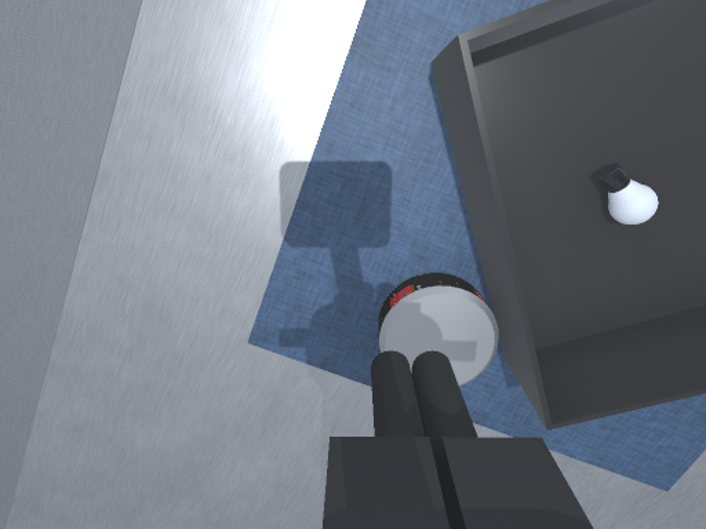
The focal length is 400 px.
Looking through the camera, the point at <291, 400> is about 345 millimeters away.
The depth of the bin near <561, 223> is 283 millimeters.
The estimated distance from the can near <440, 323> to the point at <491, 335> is 37 millimeters.
